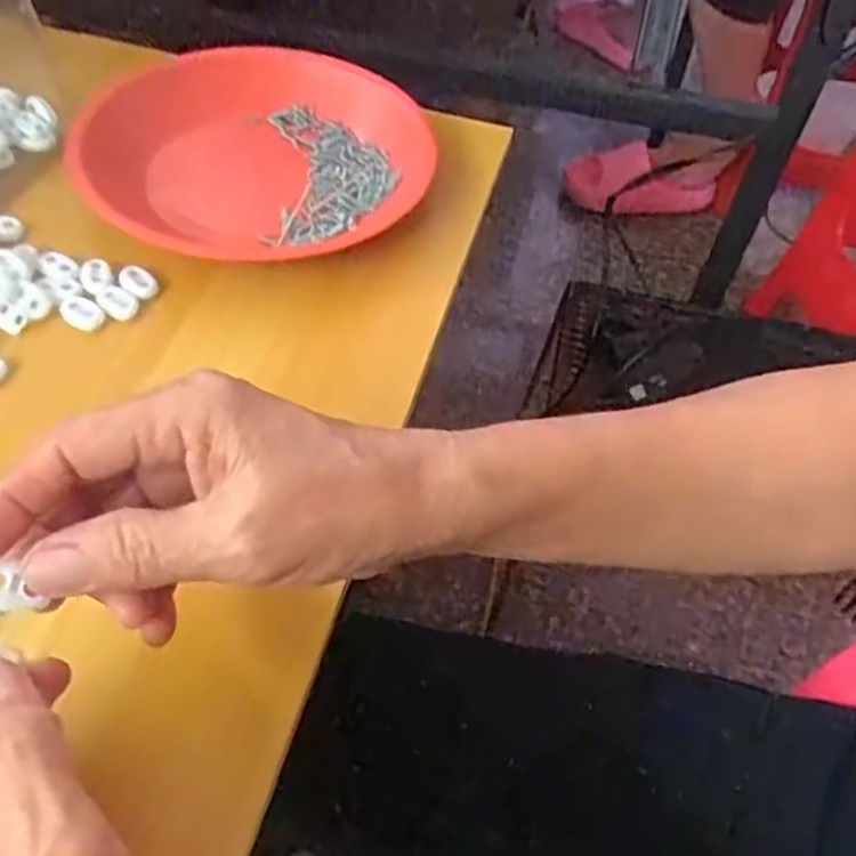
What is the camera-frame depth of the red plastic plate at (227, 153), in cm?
50.1
